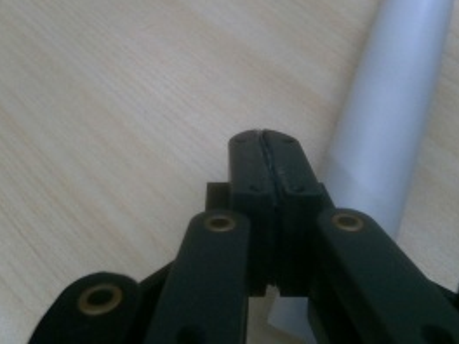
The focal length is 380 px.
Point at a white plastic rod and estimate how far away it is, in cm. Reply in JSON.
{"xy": [372, 150], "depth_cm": 10.5}
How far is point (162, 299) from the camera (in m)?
0.053
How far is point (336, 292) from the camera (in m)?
0.064
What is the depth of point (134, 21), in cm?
15.9
